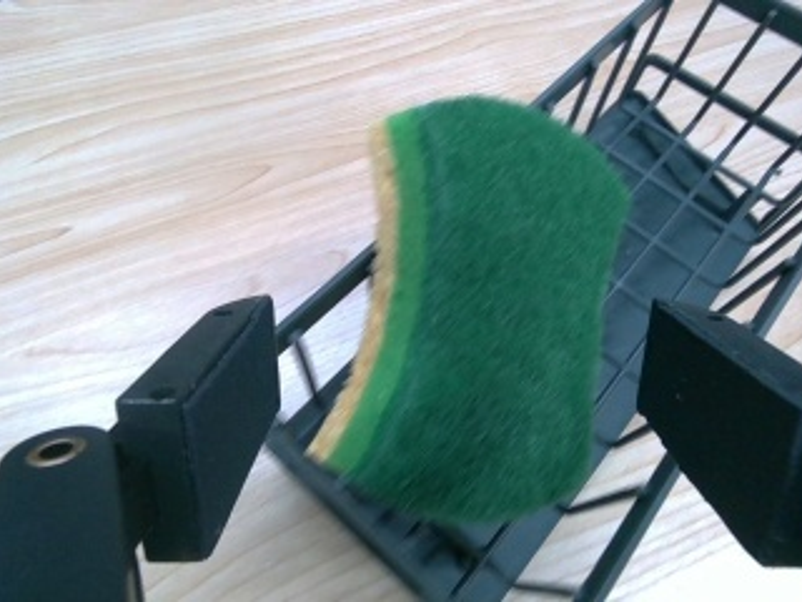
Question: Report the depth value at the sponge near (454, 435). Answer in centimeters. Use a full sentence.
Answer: The sponge near (454, 435) lies at roughly 12.1 cm from the camera.

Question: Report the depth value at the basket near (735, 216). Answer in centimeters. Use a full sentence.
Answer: The basket near (735, 216) lies at roughly 22.0 cm from the camera.

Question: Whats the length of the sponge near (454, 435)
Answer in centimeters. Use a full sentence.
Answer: Taking its longest dimension, the sponge near (454, 435) measures about 9.6 cm.

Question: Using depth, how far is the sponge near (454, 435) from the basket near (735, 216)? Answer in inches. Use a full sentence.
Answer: The estimated distance from the basket near (735, 216) to the sponge near (454, 435) is 6.7 in.

